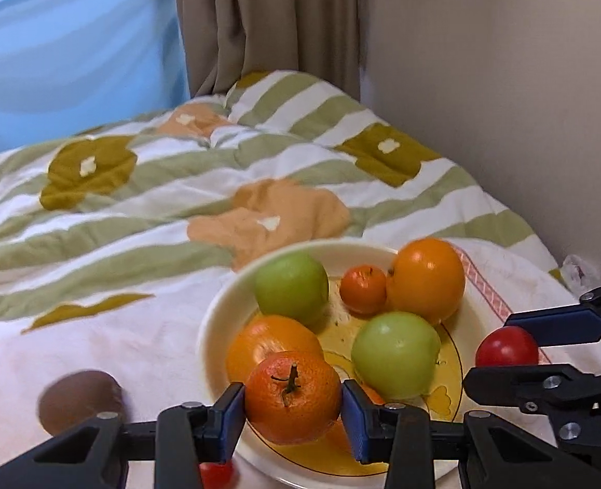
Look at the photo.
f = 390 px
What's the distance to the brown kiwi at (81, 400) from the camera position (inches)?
7.9 in.
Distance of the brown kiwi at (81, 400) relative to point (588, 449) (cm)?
25.7 cm.
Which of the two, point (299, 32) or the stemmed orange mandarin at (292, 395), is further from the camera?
Point (299, 32).
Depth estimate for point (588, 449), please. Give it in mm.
74 mm.
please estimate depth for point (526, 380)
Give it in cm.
12.3 cm.
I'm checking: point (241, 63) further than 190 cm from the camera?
Nope.
